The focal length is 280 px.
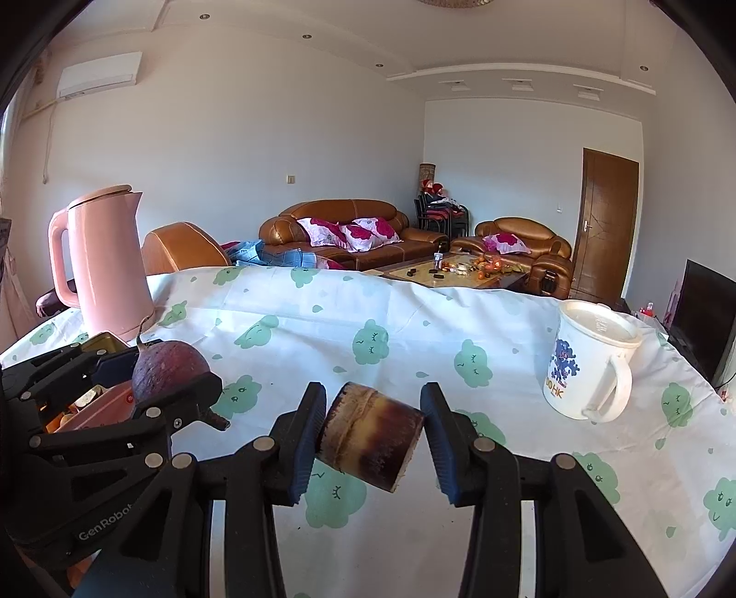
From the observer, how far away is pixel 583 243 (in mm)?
3021

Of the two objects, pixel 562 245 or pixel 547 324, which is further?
pixel 562 245

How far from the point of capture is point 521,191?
3.357 metres

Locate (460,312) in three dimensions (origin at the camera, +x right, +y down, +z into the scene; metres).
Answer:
(0.110, -0.006, 0.337)

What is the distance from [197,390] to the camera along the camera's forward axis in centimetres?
11.5

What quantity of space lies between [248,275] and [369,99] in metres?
3.853

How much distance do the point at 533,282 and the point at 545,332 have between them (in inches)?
108.56

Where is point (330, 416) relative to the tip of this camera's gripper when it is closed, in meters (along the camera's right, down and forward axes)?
(-0.016, -0.001, -0.034)

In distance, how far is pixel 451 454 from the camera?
0.073 m

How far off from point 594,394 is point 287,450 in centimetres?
26.1

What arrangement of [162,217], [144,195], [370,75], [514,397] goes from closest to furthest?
[514,397]
[144,195]
[162,217]
[370,75]

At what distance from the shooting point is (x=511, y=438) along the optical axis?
201mm

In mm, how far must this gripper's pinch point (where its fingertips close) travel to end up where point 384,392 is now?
133

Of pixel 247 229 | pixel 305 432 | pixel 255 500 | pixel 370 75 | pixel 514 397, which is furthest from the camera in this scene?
pixel 370 75

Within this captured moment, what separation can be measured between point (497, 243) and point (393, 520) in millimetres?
3401

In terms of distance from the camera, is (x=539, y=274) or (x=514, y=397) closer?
(x=514, y=397)

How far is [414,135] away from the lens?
3.841 metres

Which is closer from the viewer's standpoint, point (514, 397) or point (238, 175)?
point (514, 397)

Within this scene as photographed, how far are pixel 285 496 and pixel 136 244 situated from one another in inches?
17.75

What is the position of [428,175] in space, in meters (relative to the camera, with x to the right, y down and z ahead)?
(0.945, -2.333, 4.169)

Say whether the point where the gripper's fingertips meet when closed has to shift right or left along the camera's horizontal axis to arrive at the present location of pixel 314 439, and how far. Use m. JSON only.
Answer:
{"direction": "left", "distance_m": 0.021}

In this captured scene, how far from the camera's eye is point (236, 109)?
1.902m

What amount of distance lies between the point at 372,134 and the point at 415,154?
1.034 meters

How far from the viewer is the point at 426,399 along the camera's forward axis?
0.107 m

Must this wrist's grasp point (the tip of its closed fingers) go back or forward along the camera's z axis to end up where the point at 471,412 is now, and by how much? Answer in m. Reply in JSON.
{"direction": "forward", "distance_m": 0.102}

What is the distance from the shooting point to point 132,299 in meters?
0.311

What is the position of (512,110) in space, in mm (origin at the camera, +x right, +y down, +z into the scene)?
(2091, -3066, 2971)
